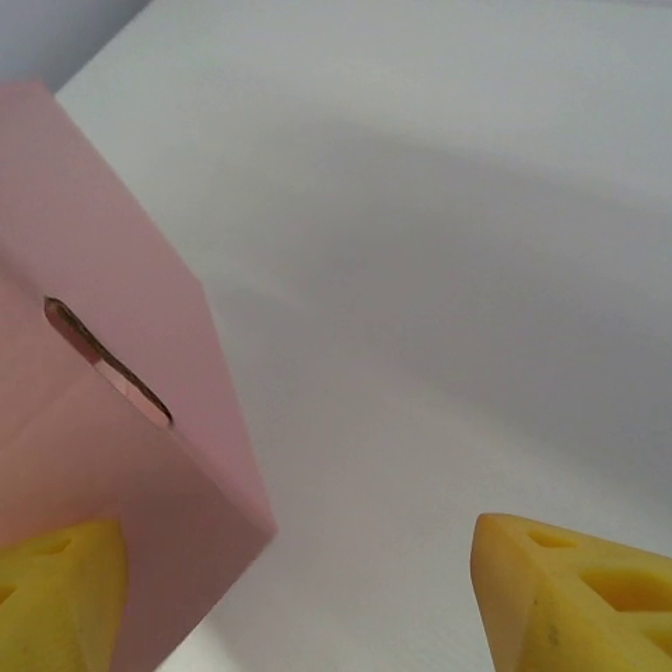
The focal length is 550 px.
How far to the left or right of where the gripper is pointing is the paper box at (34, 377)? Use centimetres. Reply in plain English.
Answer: Taken left-right from the claw, the paper box at (34, 377) is located 4 cm left.
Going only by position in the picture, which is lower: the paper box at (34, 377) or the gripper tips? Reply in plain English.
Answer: The gripper tips are lower in the picture.
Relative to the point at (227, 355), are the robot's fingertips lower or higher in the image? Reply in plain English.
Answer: The robot's fingertips are lower in the image.
